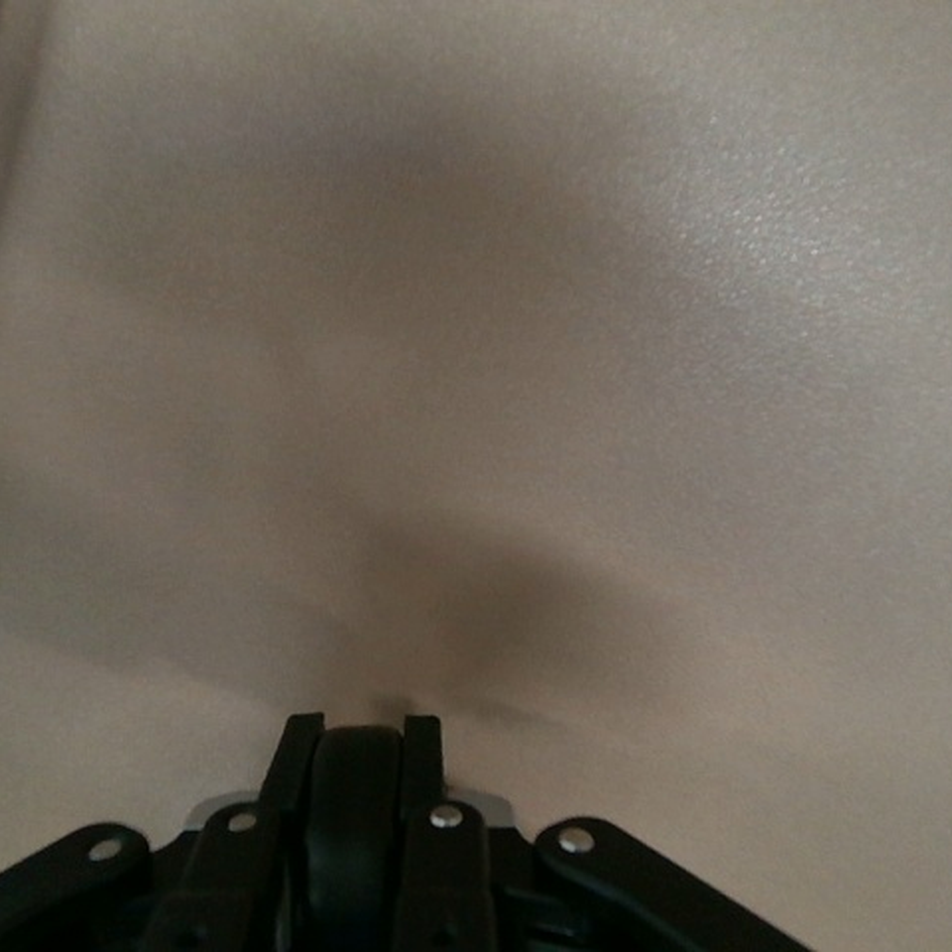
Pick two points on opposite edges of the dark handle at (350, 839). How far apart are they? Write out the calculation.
Real size ≈ 1.5 cm
Endpoints: (302, 836), (397, 842)
Size in pixels = √((397 - 302)² + (842 - 836)²) = 95 px
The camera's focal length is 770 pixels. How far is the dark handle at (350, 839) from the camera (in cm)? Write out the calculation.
Distance = focal length × real size / size in pixels = 770 × 1.5 / 95 = 12.2 cm
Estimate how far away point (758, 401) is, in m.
0.140
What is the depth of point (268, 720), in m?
0.180
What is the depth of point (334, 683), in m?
0.173
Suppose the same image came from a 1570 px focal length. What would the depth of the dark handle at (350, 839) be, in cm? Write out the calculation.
Distance = focal length × real size / size in pixels = 1570 × 1.5 / 95 = 24.8 cm
